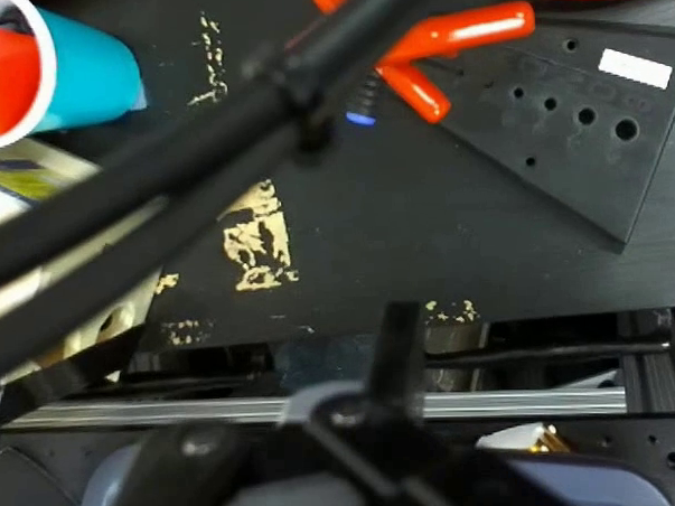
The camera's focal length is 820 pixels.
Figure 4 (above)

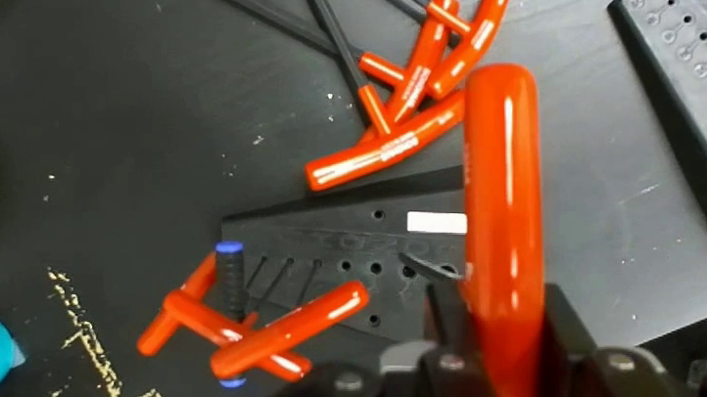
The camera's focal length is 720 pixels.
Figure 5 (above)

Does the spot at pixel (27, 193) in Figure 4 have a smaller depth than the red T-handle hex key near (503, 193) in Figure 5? no
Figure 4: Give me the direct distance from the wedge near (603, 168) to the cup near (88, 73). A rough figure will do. 33 cm
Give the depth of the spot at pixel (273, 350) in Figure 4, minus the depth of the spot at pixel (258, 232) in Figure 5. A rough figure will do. 9 cm
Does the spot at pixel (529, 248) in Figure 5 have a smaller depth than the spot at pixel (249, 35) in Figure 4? yes
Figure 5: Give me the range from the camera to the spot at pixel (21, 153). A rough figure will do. 54 cm
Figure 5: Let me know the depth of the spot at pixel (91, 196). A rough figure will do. 54 cm
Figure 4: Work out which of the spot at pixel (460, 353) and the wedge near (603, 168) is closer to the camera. the wedge near (603, 168)
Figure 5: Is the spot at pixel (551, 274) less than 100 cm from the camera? yes
